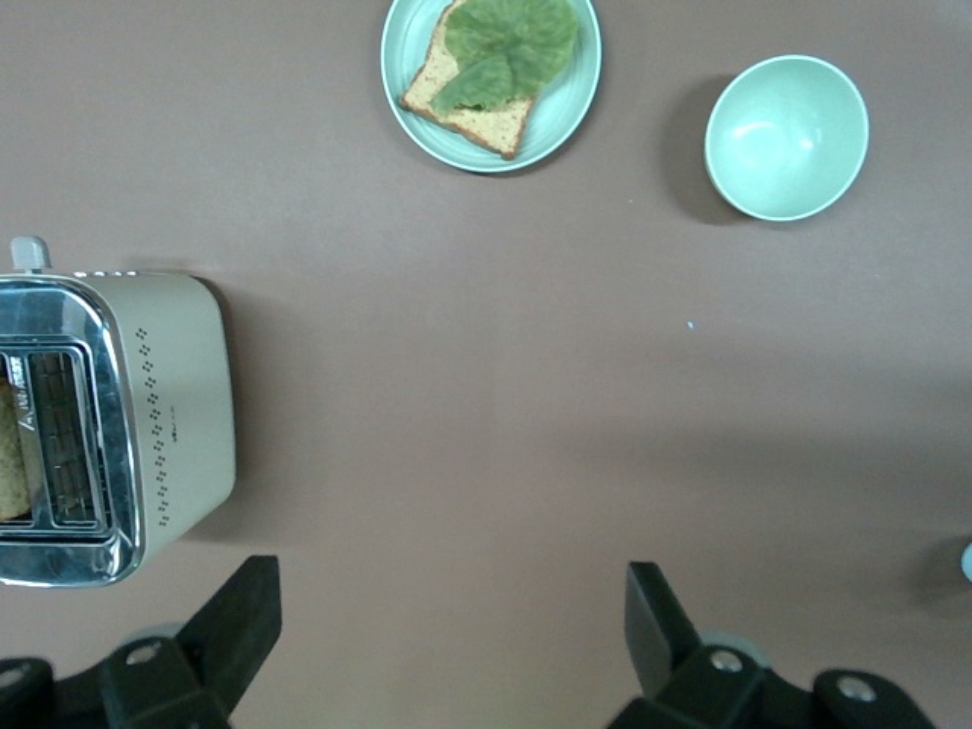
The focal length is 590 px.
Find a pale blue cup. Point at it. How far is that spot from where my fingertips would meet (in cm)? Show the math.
Where the fingertips would meet: pixel (453, 593), depth ≈ 16.4 cm
Pale blue cup: pixel (787, 125), depth ≈ 53.9 cm
Ahead = object depth − fingertip depth = 53.9 − 16.4 = 37.5 cm
Right of the fingertips ≈ 28.4 cm
Down from the fingertips ≈ -28.9 cm
Distance = √(ahead² + right² + down²) = √(37.5² + 28.4² + (-28.9)²) = 55.2 cm
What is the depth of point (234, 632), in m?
0.124
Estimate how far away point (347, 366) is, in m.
0.612
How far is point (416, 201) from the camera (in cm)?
57.9
